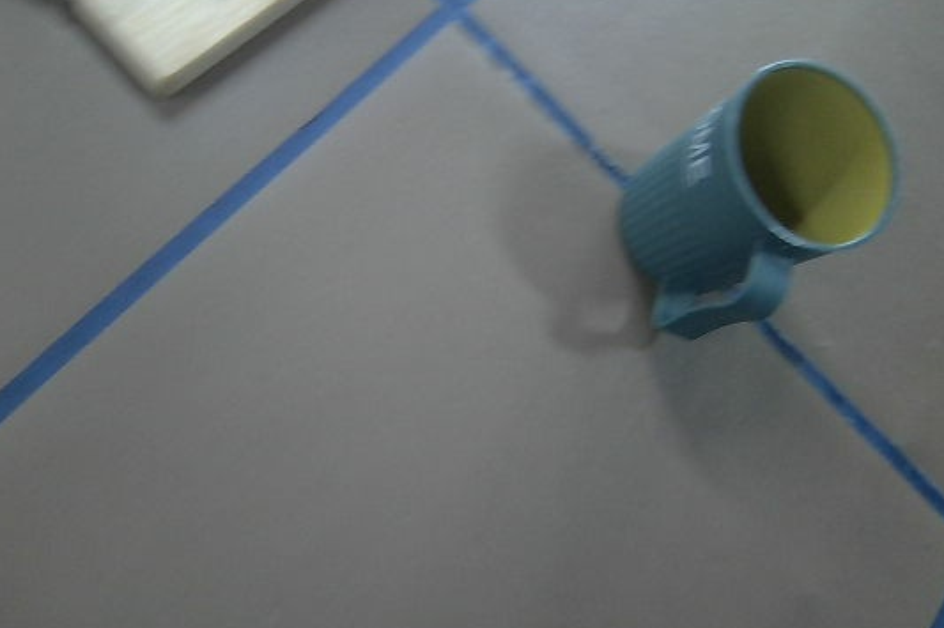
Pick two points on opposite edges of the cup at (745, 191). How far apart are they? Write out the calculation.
True size: about 7.1 cm
Edges: (695, 125), (798, 260)
Size in pixels = sqrt((798 - 695)^2 + (260 - 125)^2) = 170 px
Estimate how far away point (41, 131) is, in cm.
35.2
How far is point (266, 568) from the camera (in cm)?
33.2
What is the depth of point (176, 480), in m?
0.331
